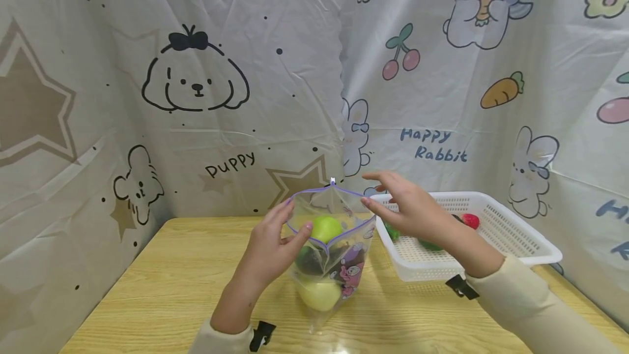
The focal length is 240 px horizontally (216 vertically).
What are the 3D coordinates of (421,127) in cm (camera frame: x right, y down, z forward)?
(28.8, -15.7, 69.7)

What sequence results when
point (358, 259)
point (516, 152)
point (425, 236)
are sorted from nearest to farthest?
point (425, 236), point (358, 259), point (516, 152)

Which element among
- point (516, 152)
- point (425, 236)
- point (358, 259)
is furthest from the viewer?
point (516, 152)

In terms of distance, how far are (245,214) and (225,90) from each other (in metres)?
0.393

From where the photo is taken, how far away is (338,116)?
0.623m

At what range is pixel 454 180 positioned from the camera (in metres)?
0.749

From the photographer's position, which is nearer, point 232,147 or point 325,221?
point 325,221

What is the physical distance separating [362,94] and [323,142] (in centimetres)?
16.3

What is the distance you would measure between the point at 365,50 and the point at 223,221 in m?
0.636

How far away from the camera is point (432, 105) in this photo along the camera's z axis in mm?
675

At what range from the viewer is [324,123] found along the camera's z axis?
2.045ft

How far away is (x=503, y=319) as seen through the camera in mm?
288

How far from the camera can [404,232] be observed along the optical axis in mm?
345

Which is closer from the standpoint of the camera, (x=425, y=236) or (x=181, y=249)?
(x=425, y=236)

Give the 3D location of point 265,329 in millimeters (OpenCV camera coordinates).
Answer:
(-77, 239, 346)

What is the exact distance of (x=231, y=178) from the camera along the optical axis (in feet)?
2.232

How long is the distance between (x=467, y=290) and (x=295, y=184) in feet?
2.066

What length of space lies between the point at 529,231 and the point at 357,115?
19.49 inches

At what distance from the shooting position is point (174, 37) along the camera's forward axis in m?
0.517

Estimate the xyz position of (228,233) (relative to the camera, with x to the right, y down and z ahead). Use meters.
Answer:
(-0.250, 0.170, 0.666)

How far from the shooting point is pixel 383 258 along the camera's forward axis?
60.7cm

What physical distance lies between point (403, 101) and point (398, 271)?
0.480m

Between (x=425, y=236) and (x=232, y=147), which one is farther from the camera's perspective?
(x=232, y=147)
